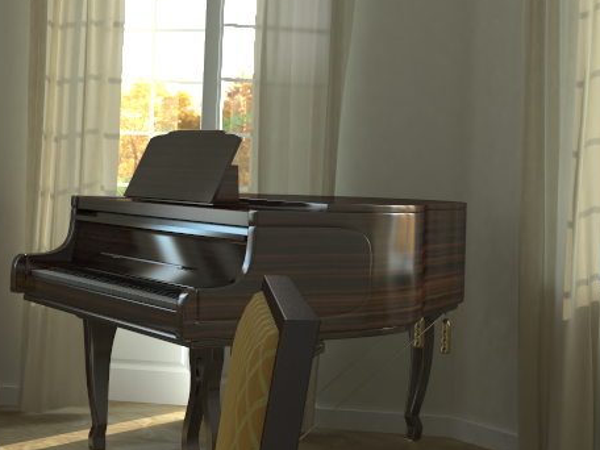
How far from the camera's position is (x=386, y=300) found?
411cm

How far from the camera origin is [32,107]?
6.13 meters

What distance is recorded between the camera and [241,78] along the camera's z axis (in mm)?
6177

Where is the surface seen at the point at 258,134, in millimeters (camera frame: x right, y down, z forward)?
(-206, -449, 5803)

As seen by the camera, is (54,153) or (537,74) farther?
(54,153)

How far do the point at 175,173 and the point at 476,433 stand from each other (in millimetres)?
2213

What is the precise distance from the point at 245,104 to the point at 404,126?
2.88ft

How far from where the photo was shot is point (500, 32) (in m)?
5.63

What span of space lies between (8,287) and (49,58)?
1.25m

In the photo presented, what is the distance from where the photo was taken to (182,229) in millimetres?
4174

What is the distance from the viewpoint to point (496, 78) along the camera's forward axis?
18.6 ft

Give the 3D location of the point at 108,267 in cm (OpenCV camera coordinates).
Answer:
(-76, 17, 468)

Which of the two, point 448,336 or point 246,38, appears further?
point 246,38

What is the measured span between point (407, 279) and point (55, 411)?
9.03ft

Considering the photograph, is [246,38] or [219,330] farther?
[246,38]

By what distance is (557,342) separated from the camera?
497 centimetres

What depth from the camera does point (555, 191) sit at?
516 cm

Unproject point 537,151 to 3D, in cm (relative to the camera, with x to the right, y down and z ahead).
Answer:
(106, -33, 518)

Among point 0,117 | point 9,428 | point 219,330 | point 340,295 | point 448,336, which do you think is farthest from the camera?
point 0,117

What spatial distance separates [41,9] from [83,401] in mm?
2066

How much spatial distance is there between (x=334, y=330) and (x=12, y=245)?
9.56ft

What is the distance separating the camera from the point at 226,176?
419cm

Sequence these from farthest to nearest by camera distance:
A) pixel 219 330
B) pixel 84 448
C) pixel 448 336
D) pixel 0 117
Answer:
pixel 0 117, pixel 84 448, pixel 448 336, pixel 219 330
